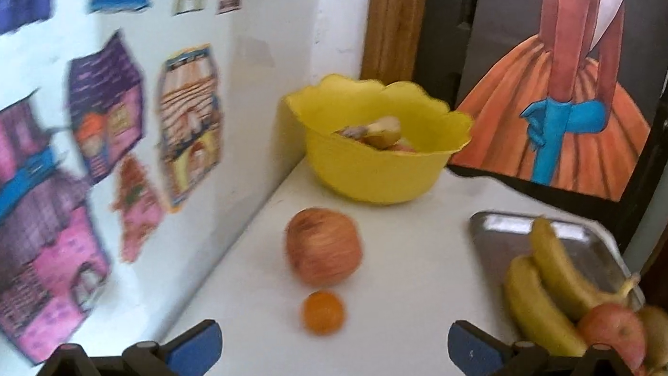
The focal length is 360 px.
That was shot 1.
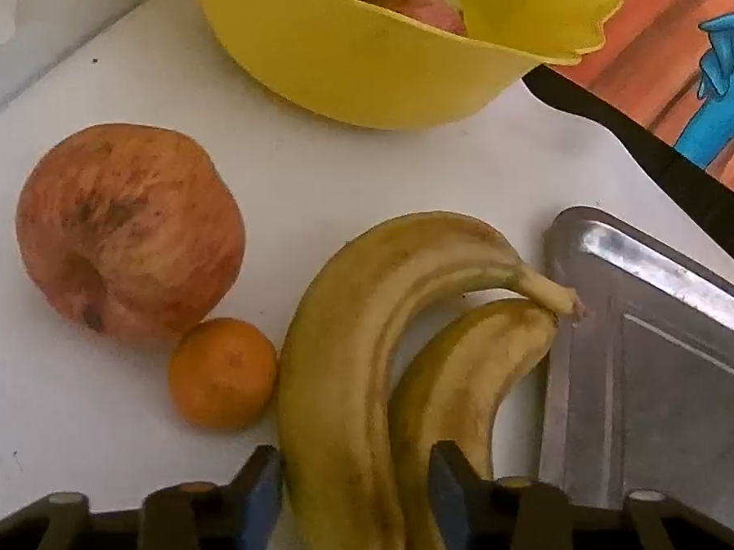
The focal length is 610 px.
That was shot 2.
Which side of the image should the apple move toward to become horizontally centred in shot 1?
Left.
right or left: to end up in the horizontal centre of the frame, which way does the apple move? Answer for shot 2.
Right.
